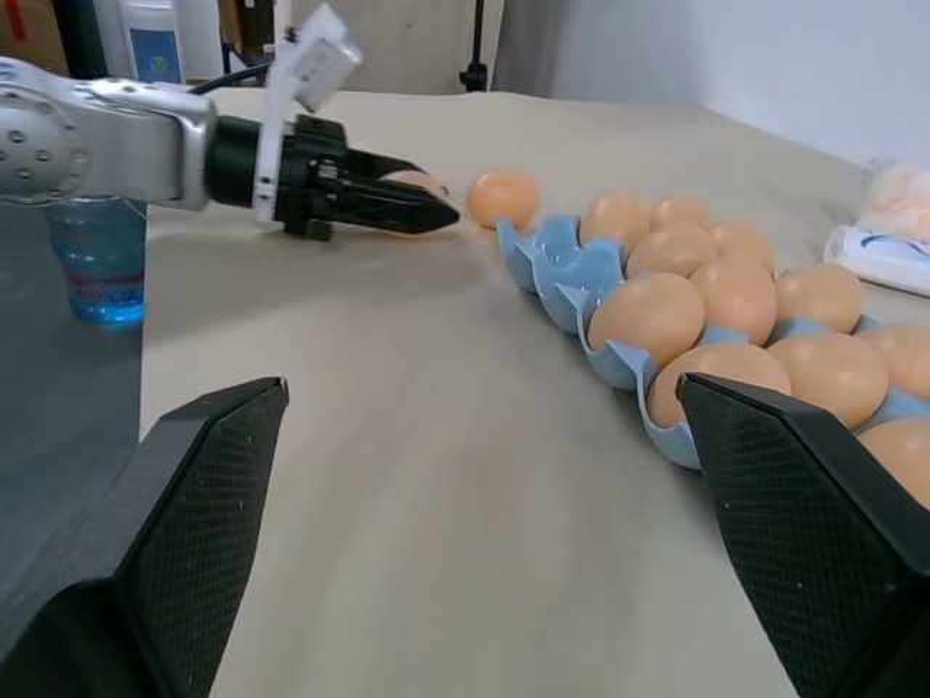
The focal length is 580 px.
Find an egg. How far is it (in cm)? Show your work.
Position in the image: (654, 313)
Endpoints: (602, 303), (701, 330)
Size in the image = sqrt((701 - 602)^2 + (330 - 303)^2) = 103 px
Real size: about 4.1 cm
Distance = focal length * real size / size in the image = 580 * 4.1 / 103 = 23.1 cm
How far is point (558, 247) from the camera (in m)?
0.329
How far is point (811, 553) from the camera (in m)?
0.068
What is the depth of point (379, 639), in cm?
15.4
